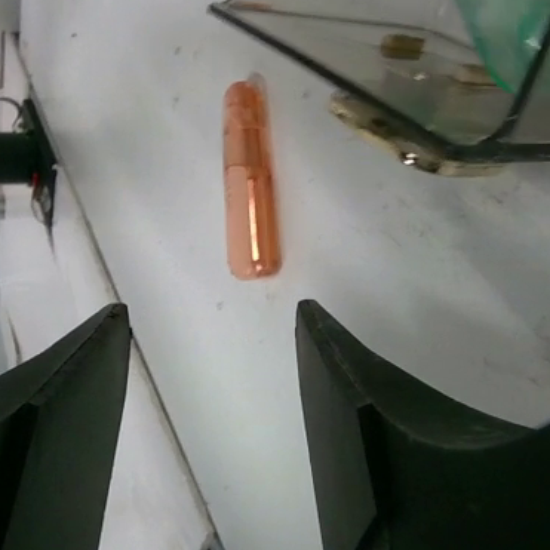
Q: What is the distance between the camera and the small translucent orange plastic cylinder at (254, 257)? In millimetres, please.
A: roughly 245 millimetres
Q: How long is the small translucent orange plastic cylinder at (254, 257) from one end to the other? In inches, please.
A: roughly 3.3 inches
